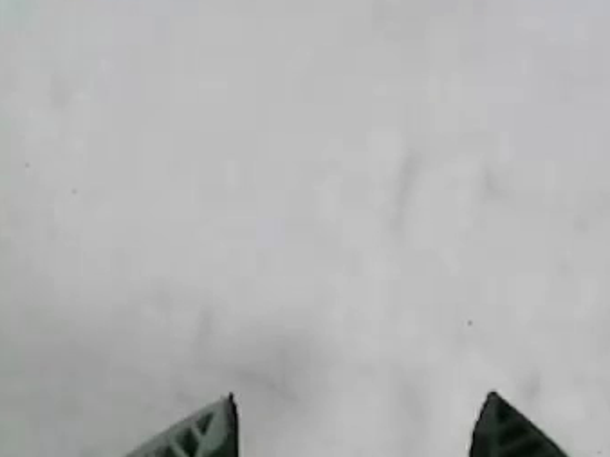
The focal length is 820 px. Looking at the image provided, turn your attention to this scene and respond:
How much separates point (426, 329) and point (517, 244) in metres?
0.024

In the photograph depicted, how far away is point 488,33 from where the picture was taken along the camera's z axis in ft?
0.563

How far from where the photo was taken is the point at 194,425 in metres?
0.119

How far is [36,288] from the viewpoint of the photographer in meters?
0.167

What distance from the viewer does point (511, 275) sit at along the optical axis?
161 mm

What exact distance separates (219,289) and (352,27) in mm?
61

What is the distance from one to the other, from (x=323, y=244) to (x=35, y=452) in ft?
0.233

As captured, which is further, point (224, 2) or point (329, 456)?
point (224, 2)

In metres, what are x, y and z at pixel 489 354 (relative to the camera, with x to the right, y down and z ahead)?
(0.035, 0.024, 0.158)

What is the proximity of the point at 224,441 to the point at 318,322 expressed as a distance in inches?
1.84

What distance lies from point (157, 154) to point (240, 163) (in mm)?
18

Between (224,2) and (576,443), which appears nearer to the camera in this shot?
(576,443)

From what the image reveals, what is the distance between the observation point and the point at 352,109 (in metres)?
0.170

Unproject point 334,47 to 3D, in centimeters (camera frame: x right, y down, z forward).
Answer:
(0.6, -3.7, 17.3)

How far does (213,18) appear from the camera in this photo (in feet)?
0.578

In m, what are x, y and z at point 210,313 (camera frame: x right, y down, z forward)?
(-0.019, 0.017, 0.163)

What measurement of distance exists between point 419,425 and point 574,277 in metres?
0.041

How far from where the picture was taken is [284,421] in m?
0.158

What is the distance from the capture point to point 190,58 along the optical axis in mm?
175

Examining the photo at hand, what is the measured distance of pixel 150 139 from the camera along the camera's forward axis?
172mm
